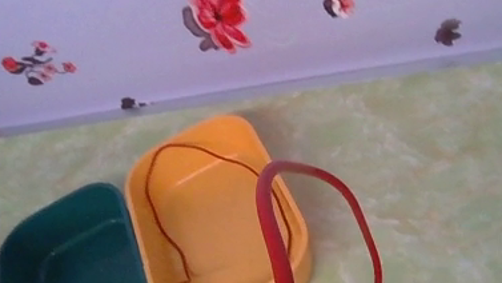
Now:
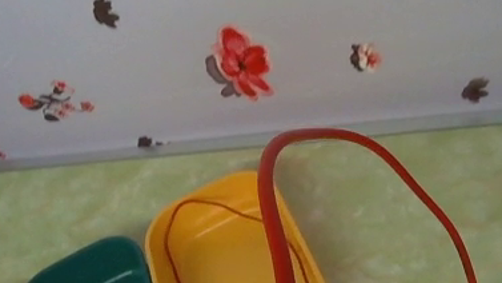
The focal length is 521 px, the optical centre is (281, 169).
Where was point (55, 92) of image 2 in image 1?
[36, 54]
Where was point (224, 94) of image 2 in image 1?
[202, 48]
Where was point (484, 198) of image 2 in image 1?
[457, 132]
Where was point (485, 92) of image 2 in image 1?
[457, 34]
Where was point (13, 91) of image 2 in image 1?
out of view
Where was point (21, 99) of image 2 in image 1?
[4, 62]
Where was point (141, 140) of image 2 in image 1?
[125, 102]
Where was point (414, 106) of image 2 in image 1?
[389, 52]
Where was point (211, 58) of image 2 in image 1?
[187, 9]
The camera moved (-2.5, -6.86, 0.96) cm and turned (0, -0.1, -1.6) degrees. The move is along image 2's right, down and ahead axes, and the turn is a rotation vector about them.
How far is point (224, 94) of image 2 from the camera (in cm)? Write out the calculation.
In image 1: (202, 48)
Lens distortion: small
Corrected for the turn = (202, 48) rotated by (0, 0.1, 1.6) degrees = (206, 46)
Disparity in y = 46 - 94 = -48 px
Pixels from centre = 46 - 169 = -123 px
Depth = (focal length · move down - pixels from centre · move ahead) / disparity = (521 · (-6.86) - (-123) · 0.96) / (-48) = (-3574.06 - (-118.08)) / (-48) = -3455.98 / (-48) = 72.0 cm
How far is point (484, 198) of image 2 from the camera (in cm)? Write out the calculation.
In image 1: (457, 132)
Lens distortion: small
Corrected for the turn = (457, 132) rotated by (0, 0.1, 1.6) degrees = (459, 137)
Disparity in y = 137 - 198 = -61 px
Pixels from centre = 137 - 169 = -32 px
Depth = (focal length · move down - pixels from centre · move ahead) / disparity = (521 · (-6.86) - (-32) · 0.96) / (-61) = (-3574.06 - (-30.72)) / (-61) = -3543.34 / (-61) = 58.1 cm
